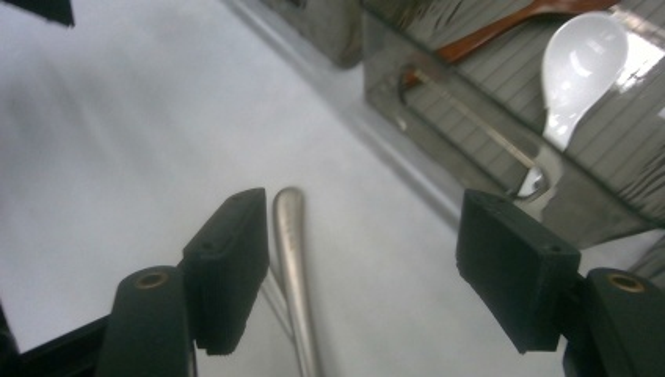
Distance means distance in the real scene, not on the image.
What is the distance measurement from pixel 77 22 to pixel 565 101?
362 millimetres

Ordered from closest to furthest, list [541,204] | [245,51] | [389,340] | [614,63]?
[541,204], [389,340], [614,63], [245,51]

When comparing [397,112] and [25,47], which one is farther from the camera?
[25,47]

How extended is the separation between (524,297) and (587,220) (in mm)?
86

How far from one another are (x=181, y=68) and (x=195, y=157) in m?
0.077

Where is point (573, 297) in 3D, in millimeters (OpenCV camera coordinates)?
(47, 21, 66)

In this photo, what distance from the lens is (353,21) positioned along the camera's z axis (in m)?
0.201

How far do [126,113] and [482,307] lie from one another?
0.260 m

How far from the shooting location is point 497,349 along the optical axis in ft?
0.556

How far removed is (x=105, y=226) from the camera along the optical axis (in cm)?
21.1

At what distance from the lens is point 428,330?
175 millimetres

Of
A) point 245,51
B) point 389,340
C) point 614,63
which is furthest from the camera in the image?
point 245,51

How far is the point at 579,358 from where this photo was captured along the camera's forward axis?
0.062 meters

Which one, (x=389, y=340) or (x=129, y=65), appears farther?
(x=129, y=65)

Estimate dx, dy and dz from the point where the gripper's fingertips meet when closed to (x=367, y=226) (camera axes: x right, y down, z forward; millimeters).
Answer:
(12, 16, 85)

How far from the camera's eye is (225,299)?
0.069 metres

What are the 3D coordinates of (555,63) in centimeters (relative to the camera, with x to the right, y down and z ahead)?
(13.5, -7.5, 20.3)

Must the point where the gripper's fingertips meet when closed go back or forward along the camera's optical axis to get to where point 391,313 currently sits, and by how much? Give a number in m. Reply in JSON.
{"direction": "forward", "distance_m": 0.068}

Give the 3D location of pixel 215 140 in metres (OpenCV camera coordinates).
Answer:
(-0.077, -0.032, 0.227)

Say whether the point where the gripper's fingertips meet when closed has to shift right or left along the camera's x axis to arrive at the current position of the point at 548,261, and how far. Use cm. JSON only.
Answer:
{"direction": "right", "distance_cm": 3.3}

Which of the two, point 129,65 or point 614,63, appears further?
point 129,65

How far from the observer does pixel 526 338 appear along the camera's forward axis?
0.072m

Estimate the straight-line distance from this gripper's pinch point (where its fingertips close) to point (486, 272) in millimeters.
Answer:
43

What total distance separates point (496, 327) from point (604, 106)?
0.152 metres

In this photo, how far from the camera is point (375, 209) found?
0.200 meters

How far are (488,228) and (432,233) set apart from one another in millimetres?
112

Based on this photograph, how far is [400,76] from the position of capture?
171 millimetres
